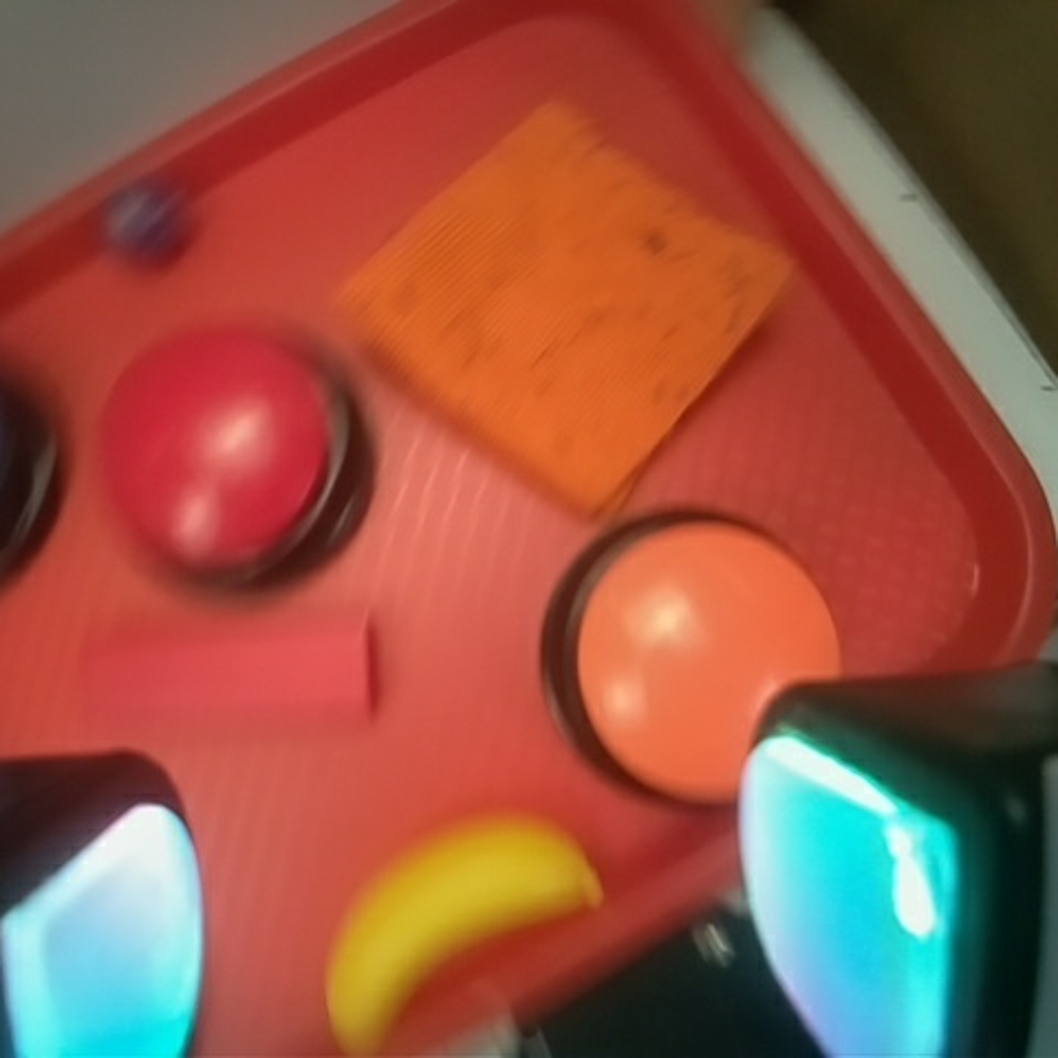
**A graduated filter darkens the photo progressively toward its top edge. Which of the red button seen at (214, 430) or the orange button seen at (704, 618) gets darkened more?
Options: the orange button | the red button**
the red button

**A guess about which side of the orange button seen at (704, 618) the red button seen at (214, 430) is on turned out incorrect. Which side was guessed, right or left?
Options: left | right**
right

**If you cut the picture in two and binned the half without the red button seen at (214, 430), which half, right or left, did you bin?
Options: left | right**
right

